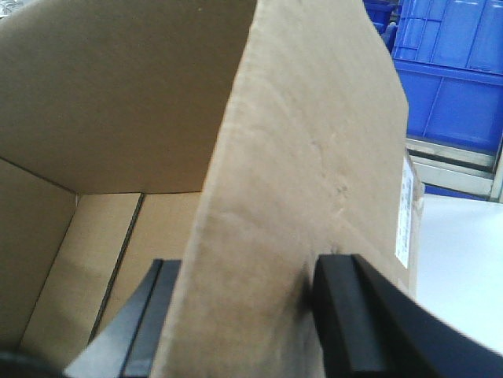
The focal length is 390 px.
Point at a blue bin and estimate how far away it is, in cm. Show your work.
Location: (454, 102)
Opposite edges: (441, 142), (453, 68)
Apparent size = sqrt((453 - 441)**2 + (142 - 68)**2) = 75 px
Actual size ~ 15.0 cm
Distance from the camera = focal length * actual size / apparent size = 390 * 15.0 / 75 = 78.0 cm
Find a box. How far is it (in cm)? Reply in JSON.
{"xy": [124, 94], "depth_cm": 25.8}
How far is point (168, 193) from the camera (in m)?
0.405
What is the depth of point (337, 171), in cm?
13.2
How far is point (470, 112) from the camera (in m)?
0.768
